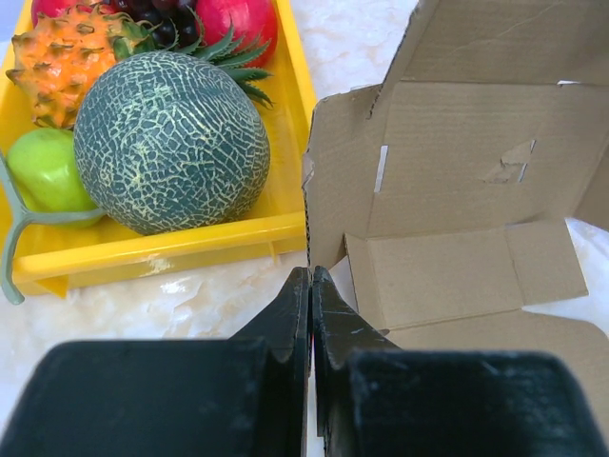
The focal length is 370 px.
How wide does the green netted melon measure?
I'd put it at 10.9 centimeters.
Range to the green netted melon?
19.2 centimeters.
